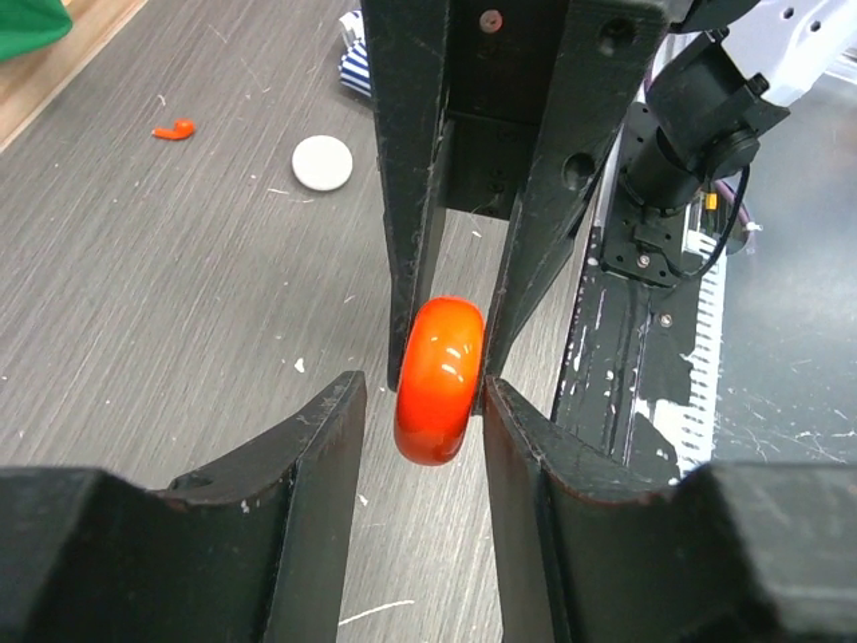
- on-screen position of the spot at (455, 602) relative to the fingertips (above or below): below
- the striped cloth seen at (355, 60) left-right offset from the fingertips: 0.063 meters left
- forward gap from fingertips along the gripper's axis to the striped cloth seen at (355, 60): 0.384 meters
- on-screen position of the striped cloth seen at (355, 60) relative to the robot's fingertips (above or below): above
